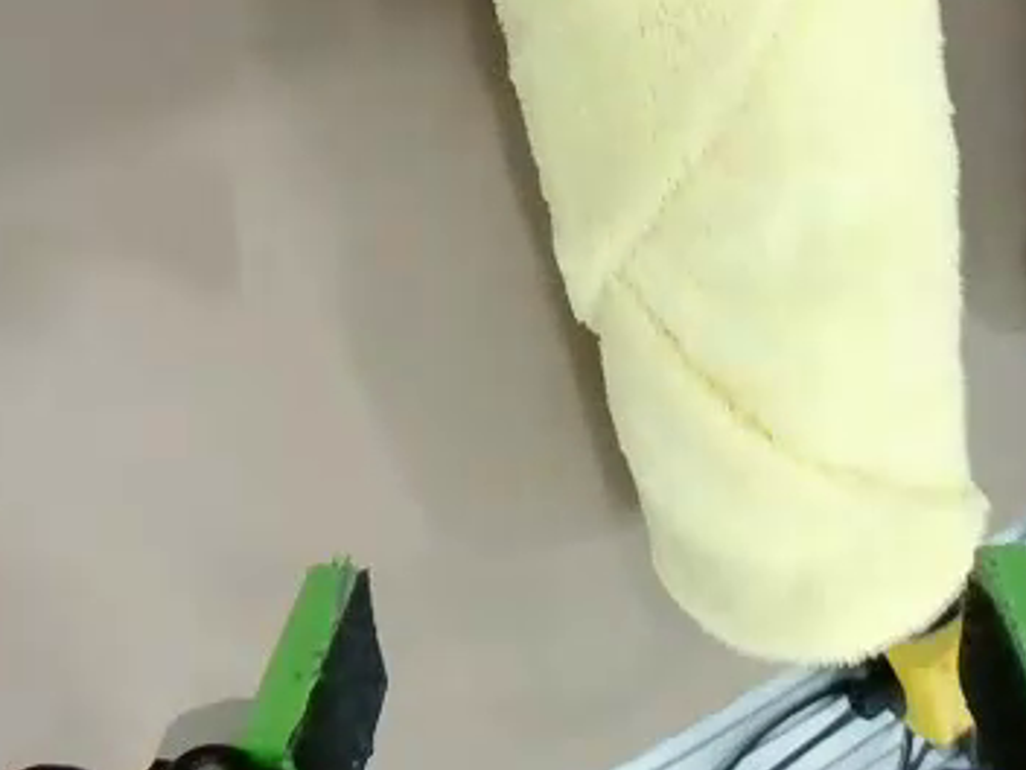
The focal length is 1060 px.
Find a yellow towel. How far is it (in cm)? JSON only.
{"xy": [715, 129], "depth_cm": 17.4}
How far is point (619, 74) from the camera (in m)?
0.172
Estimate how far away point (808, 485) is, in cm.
20.1
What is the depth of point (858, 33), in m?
0.175
